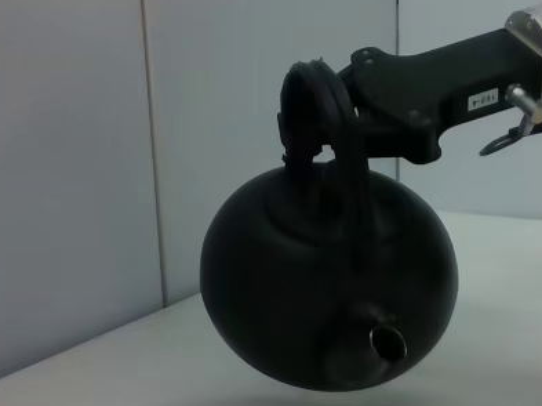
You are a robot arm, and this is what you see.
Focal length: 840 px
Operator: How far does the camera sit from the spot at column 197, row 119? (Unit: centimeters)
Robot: Close to 68.4 centimeters.
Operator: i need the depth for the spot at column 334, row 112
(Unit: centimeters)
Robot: It's about 35.5 centimeters away.
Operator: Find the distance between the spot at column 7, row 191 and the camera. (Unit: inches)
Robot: Its depth is about 21.5 inches.
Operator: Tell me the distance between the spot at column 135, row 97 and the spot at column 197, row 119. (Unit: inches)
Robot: Roughly 2.8 inches in a straight line.
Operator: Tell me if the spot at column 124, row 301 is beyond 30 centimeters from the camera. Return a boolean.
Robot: True
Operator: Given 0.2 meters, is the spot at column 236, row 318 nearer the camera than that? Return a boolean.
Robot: False
